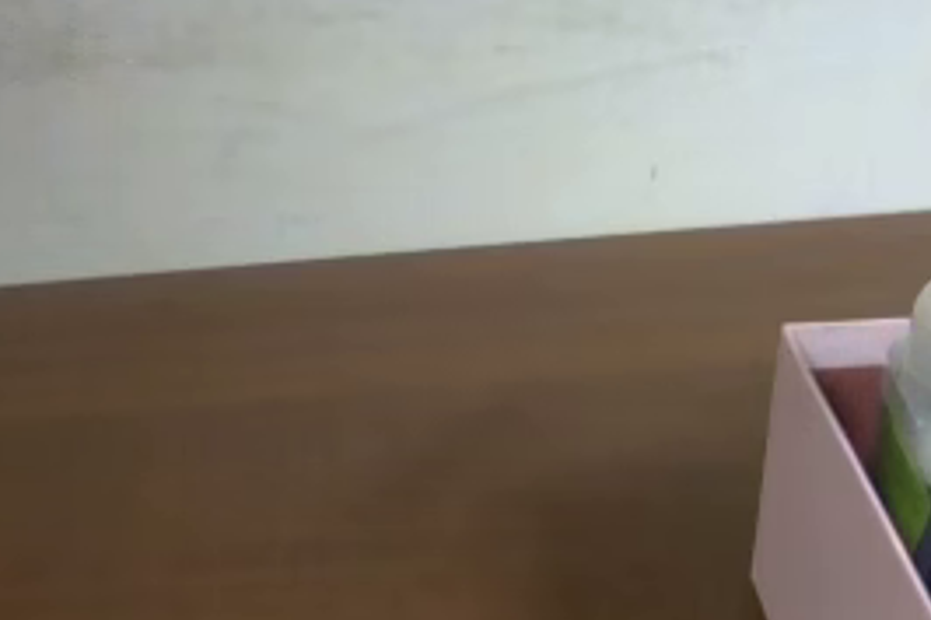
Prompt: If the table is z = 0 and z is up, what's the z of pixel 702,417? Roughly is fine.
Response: 0 cm

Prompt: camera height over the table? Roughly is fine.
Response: 25 cm

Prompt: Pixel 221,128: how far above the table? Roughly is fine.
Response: 8 cm

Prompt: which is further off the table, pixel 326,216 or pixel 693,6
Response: pixel 693,6

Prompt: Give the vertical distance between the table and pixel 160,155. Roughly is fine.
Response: 7 cm

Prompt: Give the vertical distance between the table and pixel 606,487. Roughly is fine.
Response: 0 cm

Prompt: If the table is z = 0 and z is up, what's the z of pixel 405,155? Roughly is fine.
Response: 6 cm

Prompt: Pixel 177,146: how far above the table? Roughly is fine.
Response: 7 cm

